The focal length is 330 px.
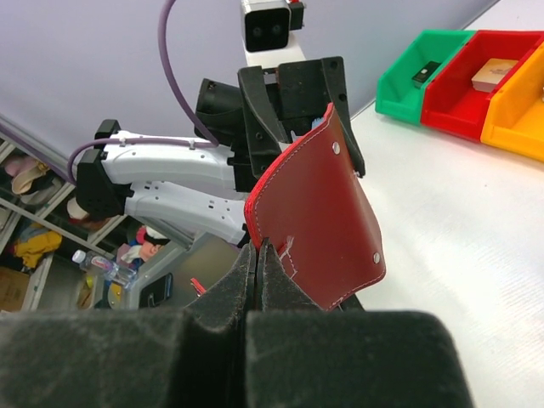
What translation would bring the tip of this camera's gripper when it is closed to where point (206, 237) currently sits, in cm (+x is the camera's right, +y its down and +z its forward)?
(-17.6, 6.5, 74.3)

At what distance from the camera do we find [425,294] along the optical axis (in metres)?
0.48

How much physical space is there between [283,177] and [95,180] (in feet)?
1.31

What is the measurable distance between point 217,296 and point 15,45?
2.375 ft

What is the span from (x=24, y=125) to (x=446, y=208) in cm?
80.1

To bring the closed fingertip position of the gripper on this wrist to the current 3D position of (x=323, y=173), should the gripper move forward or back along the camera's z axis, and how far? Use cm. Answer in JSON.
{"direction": "forward", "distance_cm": 2.6}

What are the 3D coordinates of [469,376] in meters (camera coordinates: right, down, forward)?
(0.235, 0.205, 0.396)

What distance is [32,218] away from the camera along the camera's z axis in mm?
2201

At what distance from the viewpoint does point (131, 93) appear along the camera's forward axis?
677 mm

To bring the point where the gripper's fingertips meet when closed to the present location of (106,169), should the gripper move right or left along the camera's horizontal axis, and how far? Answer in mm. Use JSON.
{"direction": "left", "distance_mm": 225}

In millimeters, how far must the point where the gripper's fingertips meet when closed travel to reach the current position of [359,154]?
142

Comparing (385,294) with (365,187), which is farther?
(365,187)

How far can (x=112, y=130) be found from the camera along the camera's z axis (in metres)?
0.47

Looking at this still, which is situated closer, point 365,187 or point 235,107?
point 235,107

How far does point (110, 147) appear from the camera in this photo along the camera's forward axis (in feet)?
1.49

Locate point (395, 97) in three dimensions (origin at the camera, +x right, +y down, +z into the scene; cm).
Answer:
(25.9, -23.2, 70.9)

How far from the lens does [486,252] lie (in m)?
0.46

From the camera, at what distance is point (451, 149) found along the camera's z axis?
0.58 metres

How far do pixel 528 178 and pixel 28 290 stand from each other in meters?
2.59

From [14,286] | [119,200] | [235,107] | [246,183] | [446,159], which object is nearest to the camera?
[235,107]

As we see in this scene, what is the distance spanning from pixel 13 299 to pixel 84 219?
637mm

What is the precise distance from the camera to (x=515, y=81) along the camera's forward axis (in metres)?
0.48

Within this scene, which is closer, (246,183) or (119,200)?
(246,183)

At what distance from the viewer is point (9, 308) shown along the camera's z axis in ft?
6.31

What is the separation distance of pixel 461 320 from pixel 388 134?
0.40 metres

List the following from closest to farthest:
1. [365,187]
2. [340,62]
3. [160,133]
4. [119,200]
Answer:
[340,62] < [119,200] < [365,187] < [160,133]

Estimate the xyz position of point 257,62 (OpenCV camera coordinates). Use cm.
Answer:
(-1.6, -13.0, 30.3)
